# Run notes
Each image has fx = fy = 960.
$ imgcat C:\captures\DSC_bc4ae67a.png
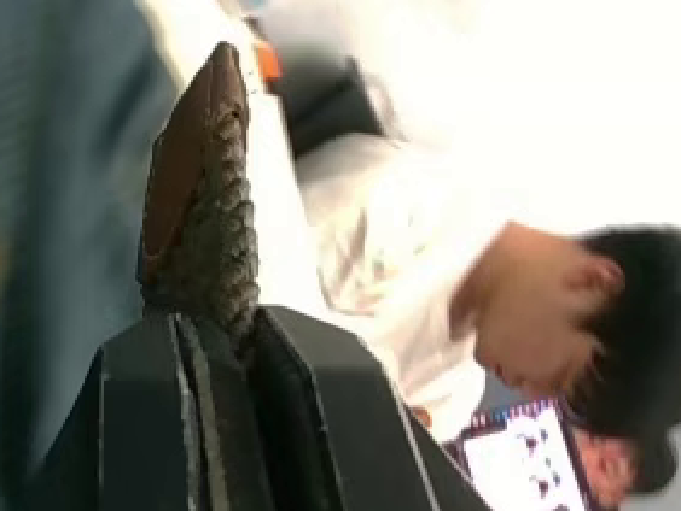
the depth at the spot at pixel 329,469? 6.4 cm
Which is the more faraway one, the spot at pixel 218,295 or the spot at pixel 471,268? the spot at pixel 471,268
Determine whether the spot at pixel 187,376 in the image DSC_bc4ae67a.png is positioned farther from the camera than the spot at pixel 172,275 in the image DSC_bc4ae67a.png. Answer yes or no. no
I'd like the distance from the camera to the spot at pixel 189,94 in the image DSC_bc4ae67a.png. 11.3 cm
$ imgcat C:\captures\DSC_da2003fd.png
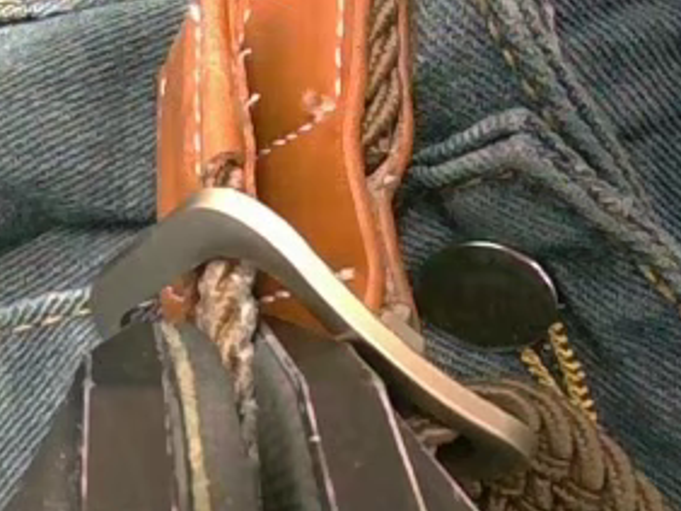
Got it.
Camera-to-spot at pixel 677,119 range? 10.9 cm
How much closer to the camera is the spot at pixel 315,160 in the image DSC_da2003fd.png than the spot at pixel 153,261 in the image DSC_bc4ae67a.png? 2.1 cm
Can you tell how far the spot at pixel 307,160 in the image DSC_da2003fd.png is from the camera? 9.2 cm
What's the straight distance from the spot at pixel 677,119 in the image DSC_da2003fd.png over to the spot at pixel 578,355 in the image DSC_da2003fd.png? 2.7 cm
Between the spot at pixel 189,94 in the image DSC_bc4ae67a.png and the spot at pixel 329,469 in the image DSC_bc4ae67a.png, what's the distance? 6.2 cm
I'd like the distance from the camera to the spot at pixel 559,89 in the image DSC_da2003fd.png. 10.2 cm
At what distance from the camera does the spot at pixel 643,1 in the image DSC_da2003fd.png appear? 10.9 cm
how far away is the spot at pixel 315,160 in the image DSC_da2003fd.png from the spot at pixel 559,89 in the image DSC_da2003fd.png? 2.8 cm
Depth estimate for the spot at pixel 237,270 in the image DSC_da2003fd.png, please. 8.5 cm
